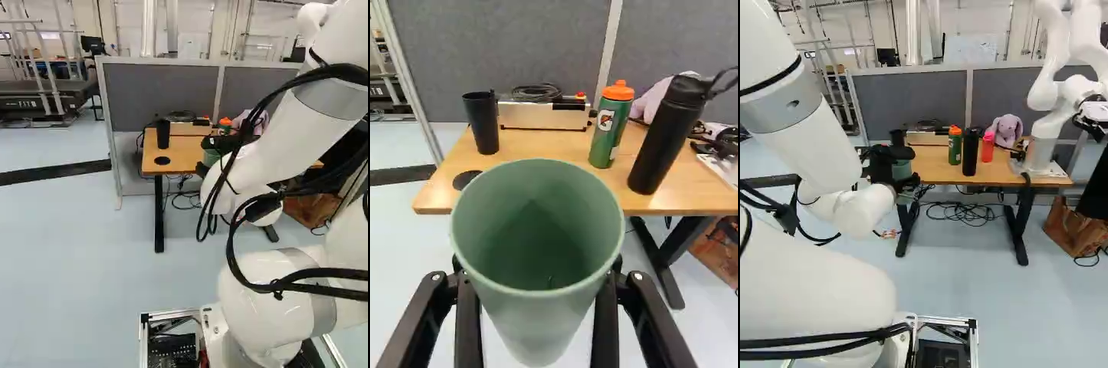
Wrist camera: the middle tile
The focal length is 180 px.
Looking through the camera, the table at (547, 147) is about 64.2 cm away.
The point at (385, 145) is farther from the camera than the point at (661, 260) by 97.8 cm.
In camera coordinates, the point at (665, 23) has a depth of 74.3 cm.
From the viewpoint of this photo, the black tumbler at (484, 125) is 51.5 cm away.
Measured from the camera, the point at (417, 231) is 110.3 cm away.
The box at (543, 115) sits 71.4 cm from the camera.
